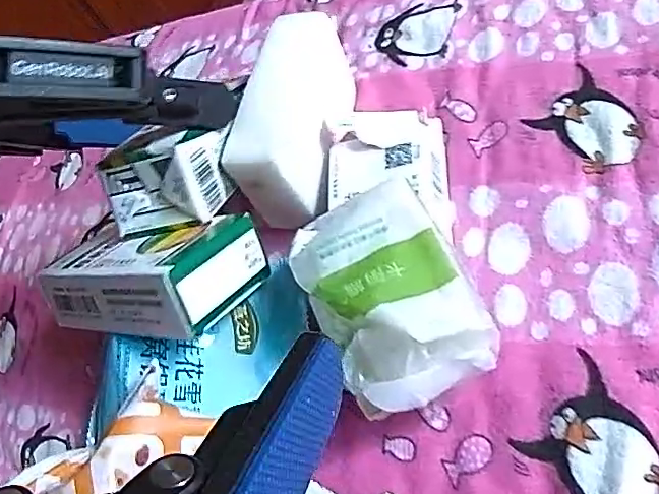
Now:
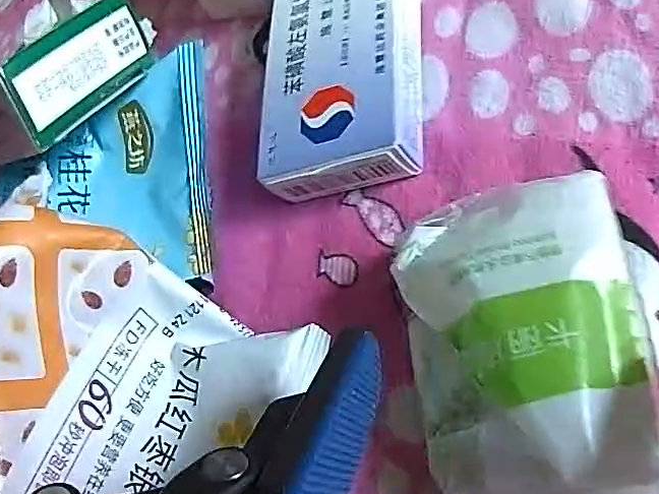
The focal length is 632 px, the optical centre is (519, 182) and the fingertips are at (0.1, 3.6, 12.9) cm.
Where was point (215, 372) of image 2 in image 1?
out of view
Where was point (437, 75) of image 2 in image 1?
[468, 291]
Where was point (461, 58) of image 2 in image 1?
[486, 275]
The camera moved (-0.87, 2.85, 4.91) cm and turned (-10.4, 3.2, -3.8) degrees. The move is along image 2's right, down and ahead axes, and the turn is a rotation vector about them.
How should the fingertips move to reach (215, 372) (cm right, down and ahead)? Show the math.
In image 1: out of view, so can't triangulate
Estimated depth ≈ 14.1 cm
Right of the camera ≈ -7.7 cm
Down from the camera ≈ 4.8 cm
Offset = (right, down, depth) - fingertips = (-7.7, 4.8, 14.1) - (0.1, 3.6, 12.9) = (-7.8, 1.2, 1.2) cm
Between the fingers? no
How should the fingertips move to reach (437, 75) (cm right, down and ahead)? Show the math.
In image 1: (468, 291)
Lens distortion: small
Corrected for the turn = (468, 291) rotated by (10.4, -3.2, 3.8) degrees = (430, 171)
Shift in y = 171 - 75 = 96 px
Pixels from centre = 171 - 182 = -11 px
Depth = (focal length × move down - pixels from centre × move ahead) / shift = (632 × 2.85 - (-11) × 4.91) / 96 = (1801.2 - (-54.01)) / 96 = 1855.21 / 96 = 19.3 cm
Right of the camera = (x - centre x) × depth / focal length = (437 - 519) × 19.3 / 632 = -2.5 cm
Down from the camera = (y - centre y) × depth / focal length = (75 - 182) × 19.3 / 632 = -3.3 cm
Offset = (right, down, depth) - fingertips = (-2.5, -3.3, 19.3) - (0.1, 3.6, 12.9) = (-2.6, -6.9, 6.4) cm
Between the fingers? no
